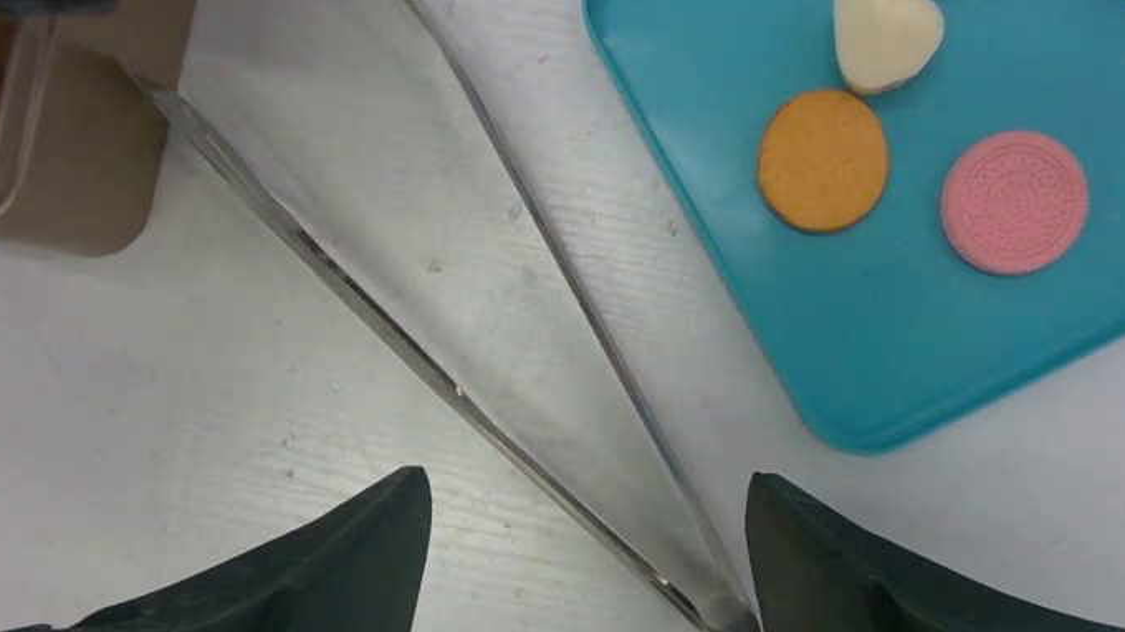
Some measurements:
### Getting the pink cookie at column 1014, row 201 to the orange cookie at column 824, row 162 means moving it which way on screen, right or left?
left

### Is the orange cookie at column 824, row 162 thinner than 6.9 centimeters in width?
Yes.

### Does the pink cookie at column 1014, row 201 have a width above 6.4 centimeters?
No.

